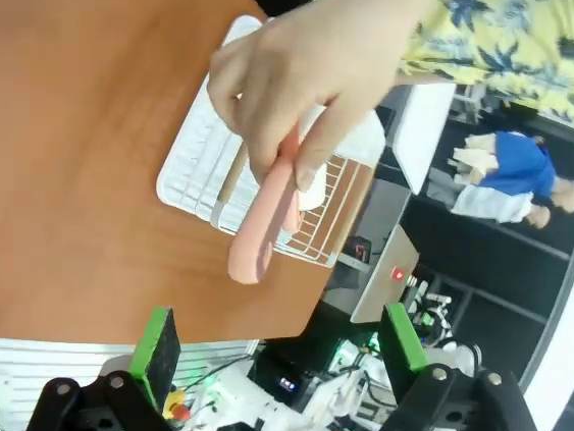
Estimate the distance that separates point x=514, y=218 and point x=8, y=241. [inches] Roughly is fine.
123 inches.
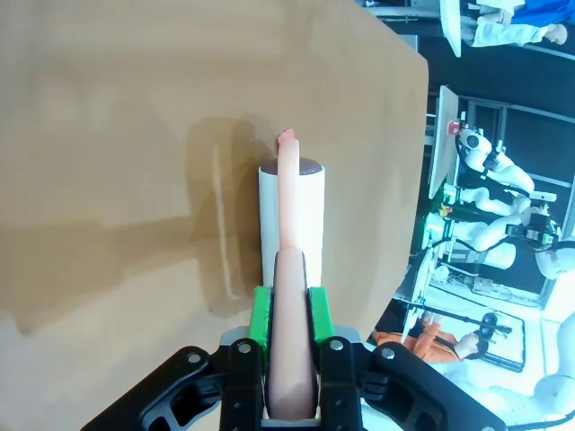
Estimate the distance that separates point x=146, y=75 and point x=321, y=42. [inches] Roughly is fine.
7 inches.
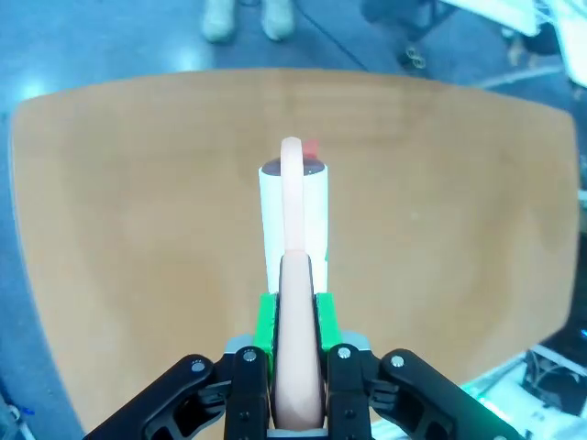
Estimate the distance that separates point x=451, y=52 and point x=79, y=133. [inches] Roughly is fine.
67 inches.
